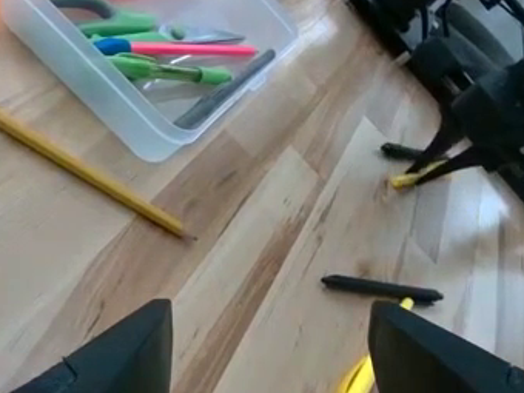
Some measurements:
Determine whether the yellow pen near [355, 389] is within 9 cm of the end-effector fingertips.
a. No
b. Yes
a
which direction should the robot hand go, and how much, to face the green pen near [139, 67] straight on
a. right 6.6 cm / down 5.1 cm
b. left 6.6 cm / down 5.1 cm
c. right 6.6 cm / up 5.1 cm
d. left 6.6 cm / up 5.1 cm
d
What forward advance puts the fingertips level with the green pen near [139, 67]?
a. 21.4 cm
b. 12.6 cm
a
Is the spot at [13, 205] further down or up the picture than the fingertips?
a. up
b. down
a
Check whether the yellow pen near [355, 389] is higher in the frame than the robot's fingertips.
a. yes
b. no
b
